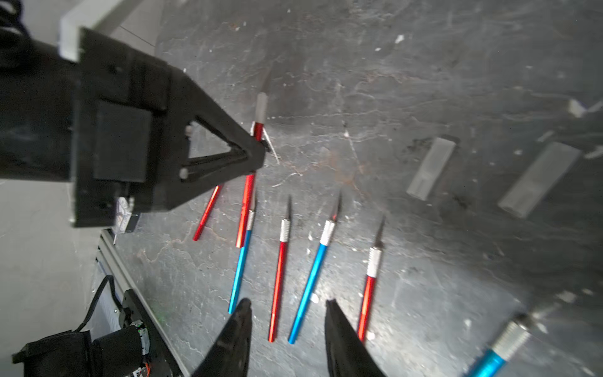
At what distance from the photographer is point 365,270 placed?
0.169 meters

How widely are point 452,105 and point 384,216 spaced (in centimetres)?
8.5

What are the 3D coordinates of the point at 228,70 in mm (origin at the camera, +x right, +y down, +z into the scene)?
(-84, -150, 287)

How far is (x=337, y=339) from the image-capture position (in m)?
0.072

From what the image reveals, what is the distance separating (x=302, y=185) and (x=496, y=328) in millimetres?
159

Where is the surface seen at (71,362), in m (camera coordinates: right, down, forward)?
(-0.282, 0.209, 0.272)

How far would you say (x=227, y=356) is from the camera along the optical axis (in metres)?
0.063

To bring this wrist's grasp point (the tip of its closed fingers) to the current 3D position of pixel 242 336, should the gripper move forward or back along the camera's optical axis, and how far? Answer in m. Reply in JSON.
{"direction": "back", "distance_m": 0.020}

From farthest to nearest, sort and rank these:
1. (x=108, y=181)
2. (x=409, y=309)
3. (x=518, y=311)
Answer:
(x=409, y=309) → (x=518, y=311) → (x=108, y=181)

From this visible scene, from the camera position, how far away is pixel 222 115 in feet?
0.391

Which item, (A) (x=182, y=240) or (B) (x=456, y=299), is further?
(A) (x=182, y=240)

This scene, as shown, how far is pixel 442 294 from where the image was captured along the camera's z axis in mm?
141

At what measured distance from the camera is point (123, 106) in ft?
0.247

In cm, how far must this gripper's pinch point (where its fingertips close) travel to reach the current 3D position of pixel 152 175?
8.4

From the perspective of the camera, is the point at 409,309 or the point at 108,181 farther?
the point at 409,309

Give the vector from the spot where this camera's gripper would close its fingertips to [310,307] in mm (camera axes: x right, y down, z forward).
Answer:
(18, 51, 98)

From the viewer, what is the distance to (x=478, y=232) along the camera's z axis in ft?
0.436

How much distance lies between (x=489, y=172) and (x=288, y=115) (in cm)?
16.9

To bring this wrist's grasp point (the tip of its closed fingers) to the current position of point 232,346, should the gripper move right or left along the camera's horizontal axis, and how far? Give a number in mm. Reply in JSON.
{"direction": "left", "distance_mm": 19}

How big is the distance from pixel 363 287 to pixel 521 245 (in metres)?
0.099

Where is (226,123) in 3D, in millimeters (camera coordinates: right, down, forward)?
(-37, -35, 123)

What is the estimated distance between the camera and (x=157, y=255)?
35.6 centimetres

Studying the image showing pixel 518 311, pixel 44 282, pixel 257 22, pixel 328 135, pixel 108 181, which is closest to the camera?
pixel 108 181

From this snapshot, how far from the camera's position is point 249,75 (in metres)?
0.262

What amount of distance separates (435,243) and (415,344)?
0.219 ft

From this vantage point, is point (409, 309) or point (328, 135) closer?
point (409, 309)

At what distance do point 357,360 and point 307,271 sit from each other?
13.9 cm
